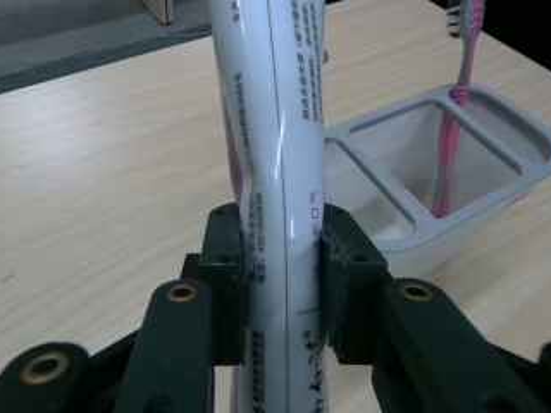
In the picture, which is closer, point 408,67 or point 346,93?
point 346,93

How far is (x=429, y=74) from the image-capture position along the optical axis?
45.8cm

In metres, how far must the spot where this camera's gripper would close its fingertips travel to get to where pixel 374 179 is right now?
0.092

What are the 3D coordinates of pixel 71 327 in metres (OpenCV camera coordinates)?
(-0.130, 0.078, 0.228)

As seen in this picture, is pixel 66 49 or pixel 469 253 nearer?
pixel 469 253

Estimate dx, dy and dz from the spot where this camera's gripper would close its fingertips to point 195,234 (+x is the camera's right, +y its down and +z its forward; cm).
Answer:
(-6.2, 1.4, 16.8)

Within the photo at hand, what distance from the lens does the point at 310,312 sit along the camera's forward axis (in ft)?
0.294

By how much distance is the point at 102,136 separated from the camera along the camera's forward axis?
1.080ft

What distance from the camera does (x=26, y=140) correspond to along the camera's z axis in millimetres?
315

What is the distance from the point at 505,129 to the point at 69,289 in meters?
0.298

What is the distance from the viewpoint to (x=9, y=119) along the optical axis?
0.326 meters

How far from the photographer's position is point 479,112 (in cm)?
24.6

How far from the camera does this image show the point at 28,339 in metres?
0.220

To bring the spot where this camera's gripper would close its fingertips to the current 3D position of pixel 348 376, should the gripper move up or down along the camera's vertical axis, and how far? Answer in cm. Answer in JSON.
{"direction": "down", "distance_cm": 9.9}

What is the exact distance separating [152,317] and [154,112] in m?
0.330

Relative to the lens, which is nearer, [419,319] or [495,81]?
[419,319]

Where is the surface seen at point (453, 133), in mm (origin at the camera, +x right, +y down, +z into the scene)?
(112, -46, 244)

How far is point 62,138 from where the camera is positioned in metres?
0.322

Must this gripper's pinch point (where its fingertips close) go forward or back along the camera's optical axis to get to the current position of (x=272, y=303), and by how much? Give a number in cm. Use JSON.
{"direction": "back", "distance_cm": 2.6}

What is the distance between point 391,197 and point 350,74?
29.7cm

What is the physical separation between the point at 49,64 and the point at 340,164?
158.3 centimetres

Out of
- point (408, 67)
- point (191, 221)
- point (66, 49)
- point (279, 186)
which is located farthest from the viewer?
point (66, 49)

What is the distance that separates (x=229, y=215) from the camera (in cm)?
9.7

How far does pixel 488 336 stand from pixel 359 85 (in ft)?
0.925

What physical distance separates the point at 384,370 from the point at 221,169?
26.9 cm

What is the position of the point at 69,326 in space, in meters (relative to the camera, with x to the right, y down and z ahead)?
(-0.132, 0.077, 0.228)

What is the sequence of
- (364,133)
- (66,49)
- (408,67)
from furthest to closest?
1. (66,49)
2. (408,67)
3. (364,133)
